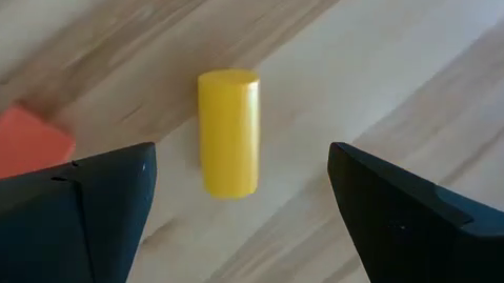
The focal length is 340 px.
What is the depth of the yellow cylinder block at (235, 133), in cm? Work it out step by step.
Real size ≈ 3.0 cm
Opposite edges: (199, 133), (259, 133)
Size in pixels = 259 - 199 = 60 px
Distance = focal length × real size / size in pixels = 340 × 3.0 / 60 = 17.0 cm
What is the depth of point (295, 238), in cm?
23.8
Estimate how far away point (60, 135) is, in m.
0.140
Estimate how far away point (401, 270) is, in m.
0.073
